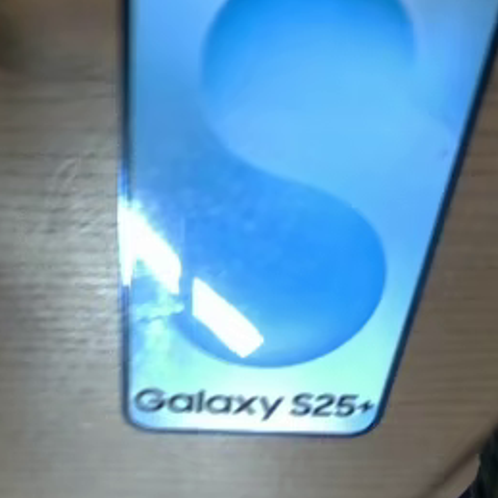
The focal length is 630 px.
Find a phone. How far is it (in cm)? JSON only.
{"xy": [316, 6], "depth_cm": 12.0}
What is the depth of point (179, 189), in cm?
14.1
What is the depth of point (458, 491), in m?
0.219
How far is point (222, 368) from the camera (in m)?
0.171
